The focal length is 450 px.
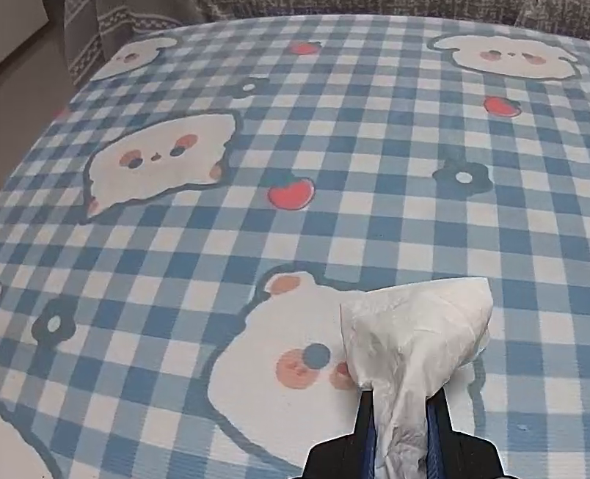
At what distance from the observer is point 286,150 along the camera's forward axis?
0.247 metres

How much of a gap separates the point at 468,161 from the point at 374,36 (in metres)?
0.171

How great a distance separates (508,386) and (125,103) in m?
0.319

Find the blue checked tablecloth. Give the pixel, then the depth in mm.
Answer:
(331, 171), 230 mm

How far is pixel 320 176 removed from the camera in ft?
0.750

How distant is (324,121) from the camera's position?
0.261 m

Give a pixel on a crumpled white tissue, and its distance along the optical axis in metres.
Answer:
(419, 325), 0.116 metres

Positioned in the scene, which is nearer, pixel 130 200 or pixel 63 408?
pixel 63 408

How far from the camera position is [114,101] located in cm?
32.8

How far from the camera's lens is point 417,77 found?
28.4cm

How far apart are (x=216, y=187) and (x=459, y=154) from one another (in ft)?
0.423

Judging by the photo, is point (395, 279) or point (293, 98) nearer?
point (395, 279)

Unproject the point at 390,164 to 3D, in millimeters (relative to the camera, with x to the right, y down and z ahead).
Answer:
(48, -39, 227)

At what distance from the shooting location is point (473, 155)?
225 millimetres

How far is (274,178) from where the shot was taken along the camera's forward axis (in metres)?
0.233

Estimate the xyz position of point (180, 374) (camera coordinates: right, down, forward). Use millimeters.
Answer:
(-47, 51, 169)

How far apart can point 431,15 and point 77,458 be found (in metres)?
0.808

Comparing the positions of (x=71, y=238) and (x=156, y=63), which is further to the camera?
(x=156, y=63)

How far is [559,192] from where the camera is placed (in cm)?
20.0
